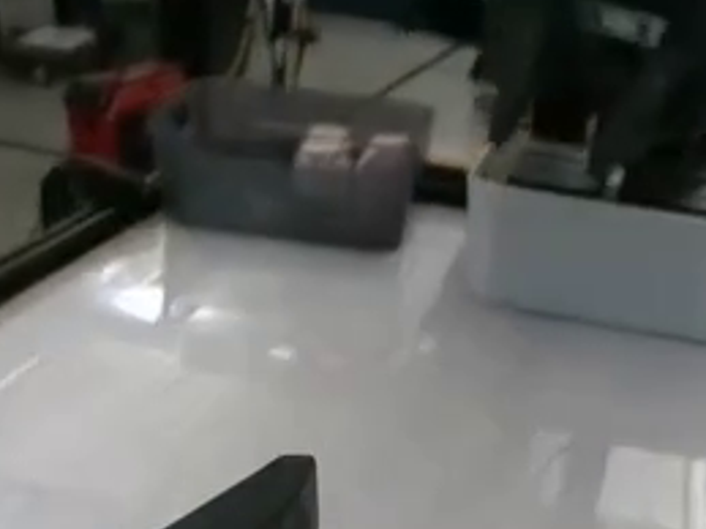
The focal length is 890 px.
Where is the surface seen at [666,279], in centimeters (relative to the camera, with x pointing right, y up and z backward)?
(19.0, -0.9, -52.1)

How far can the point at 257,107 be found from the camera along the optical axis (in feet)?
2.498

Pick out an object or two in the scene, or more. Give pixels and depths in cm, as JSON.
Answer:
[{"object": "jars", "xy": [331, 148], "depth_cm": 64.4}]

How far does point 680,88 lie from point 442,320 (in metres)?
0.257

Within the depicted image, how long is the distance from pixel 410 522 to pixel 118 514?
0.401 ft

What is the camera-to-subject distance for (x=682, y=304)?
525mm

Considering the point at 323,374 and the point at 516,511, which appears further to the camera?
the point at 323,374

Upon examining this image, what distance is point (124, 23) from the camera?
4366mm

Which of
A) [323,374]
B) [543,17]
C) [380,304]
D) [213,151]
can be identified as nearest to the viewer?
[543,17]

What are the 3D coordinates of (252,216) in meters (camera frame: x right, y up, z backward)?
(-0.071, 0.033, -0.652)

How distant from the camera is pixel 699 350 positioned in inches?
20.78

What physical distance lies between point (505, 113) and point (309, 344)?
0.761ft

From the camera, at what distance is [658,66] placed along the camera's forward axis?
0.321m

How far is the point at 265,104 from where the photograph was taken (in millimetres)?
763

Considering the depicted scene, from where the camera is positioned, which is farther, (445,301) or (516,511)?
(445,301)

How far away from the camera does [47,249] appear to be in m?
0.591

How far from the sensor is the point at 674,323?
53.2cm

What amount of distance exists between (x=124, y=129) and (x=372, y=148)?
258.1cm
